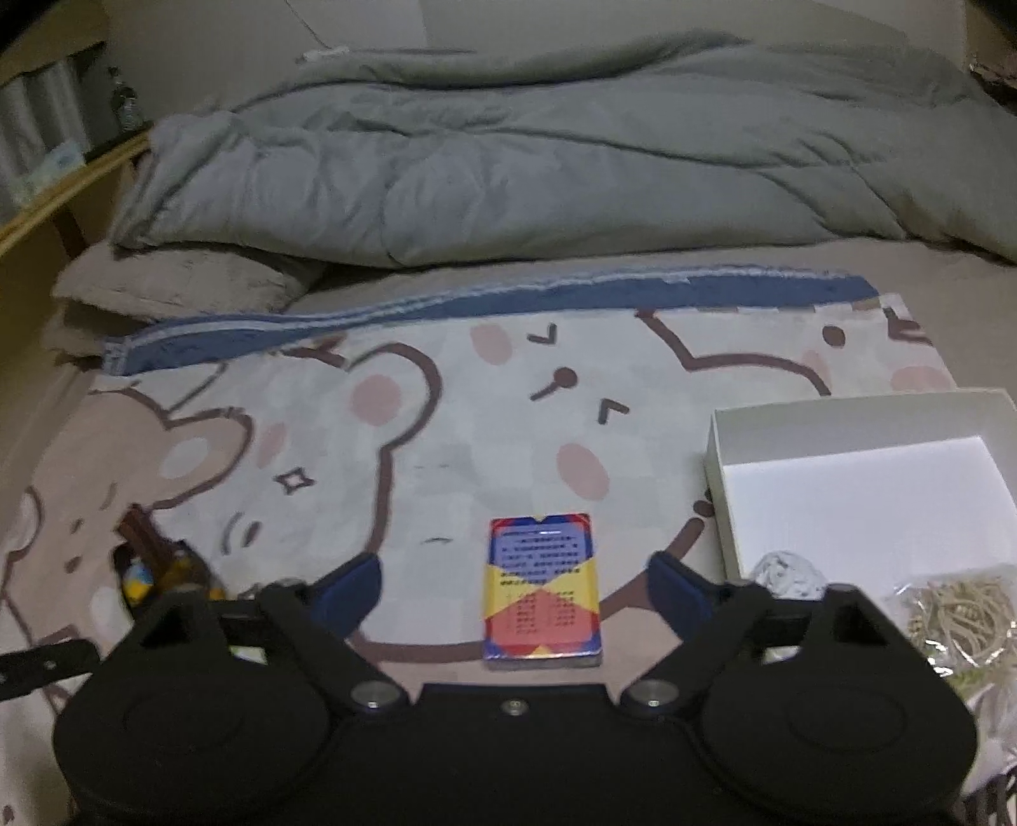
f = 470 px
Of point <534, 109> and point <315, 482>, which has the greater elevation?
point <534, 109>
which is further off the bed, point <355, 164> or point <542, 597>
point <355, 164>
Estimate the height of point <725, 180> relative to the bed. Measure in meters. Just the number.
0.030
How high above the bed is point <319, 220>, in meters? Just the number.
0.055
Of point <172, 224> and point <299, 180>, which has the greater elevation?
point <172, 224>
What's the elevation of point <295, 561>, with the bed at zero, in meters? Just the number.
0.000
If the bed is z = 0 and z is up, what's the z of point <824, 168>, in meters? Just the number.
0.054
